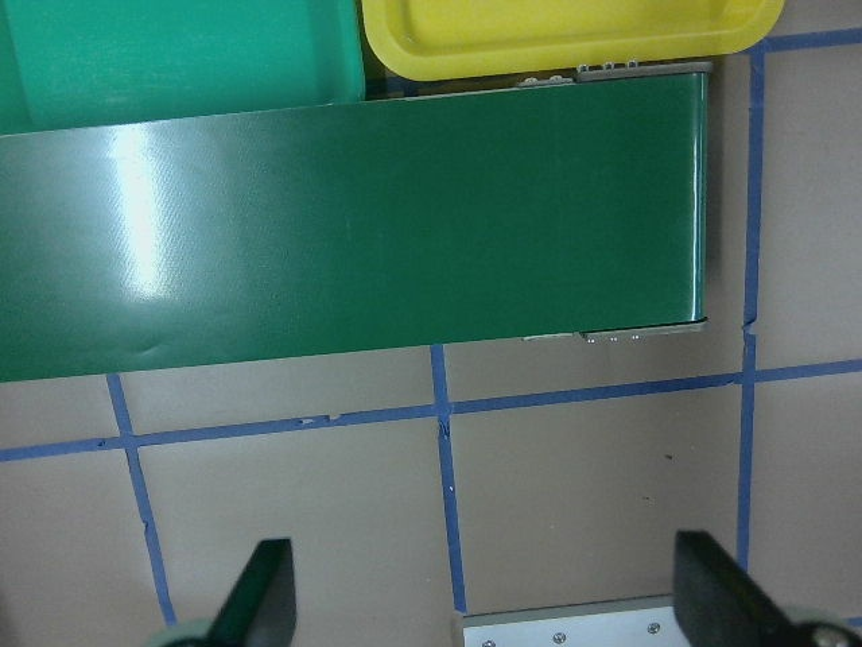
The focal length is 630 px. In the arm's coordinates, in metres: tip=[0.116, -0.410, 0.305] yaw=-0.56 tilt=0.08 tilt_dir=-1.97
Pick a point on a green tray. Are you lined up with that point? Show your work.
Green tray: pixel (82, 61)
Where the gripper would land: (447, 341)
Gap right in the image ≈ -0.238 m
Gap up in the image ≈ 0.185 m
Image right, in the arm's axes = (cos(yaw), sin(yaw)) = (cos(-0.56), sin(-0.56)) = (0.847, -0.531)
Image up, in the arm's axes = (-sin(yaw), cos(yaw)) = (0.531, 0.847)
Move = gap right × image right + gap up × image up = -0.238 × (0.847, -0.531) + 0.185 × (0.531, 0.847) = (-0.103, 0.283) m
Goal = tip + move = (0.116, -0.410) + (-0.103, 0.283) = (0.013, -0.127) m
Length of the move = √((-0.103)² + 0.283²) = 0.301 m
Lined up (within 0.02 m)? 0.301 ≥ 0.02, so no
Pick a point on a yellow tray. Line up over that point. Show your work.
Yellow tray: pixel (426, 39)
Where the gripper would land: (447, 341)
Gap right in the image ≈ -0.009 m
Gap up in the image ≈ 0.193 m
Image right, in the arm's axes = (cos(yaw), sin(yaw)) = (cos(-0.56), sin(-0.56)) = (0.847, -0.531)
Image up, in the arm's axes = (-sin(yaw), cos(yaw)) = (0.531, 0.847)
Move = gap right × image right + gap up × image up = -0.009 × (0.847, -0.531) + 0.193 × (0.531, 0.847) = (0.095, 0.168) m
Goal = tip + move = (0.116, -0.410) + (0.095, 0.168) = (0.211, -0.242) m
Length of the move = √(0.095² + 0.168²) = 0.193 m
Already lined up (within 0.02 m)? 0.193 ≥ 0.02, so no
